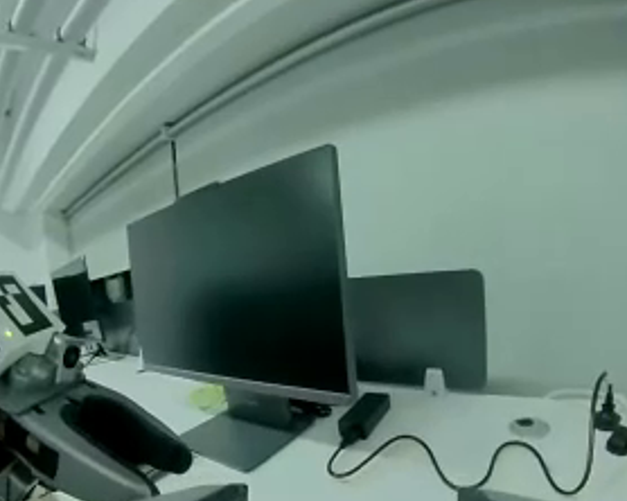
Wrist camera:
How far is it from the spot at (551, 154) over to the spot at (386, 495)? I need it in centimetres.
80.2 centimeters.
I'd like the distance from the camera to the spot at (551, 154). I need it in centimetres.
70.2 centimeters.
Camera-wise, the spot at (440, 195) or the spot at (454, 398), which is closer?
The spot at (454, 398).
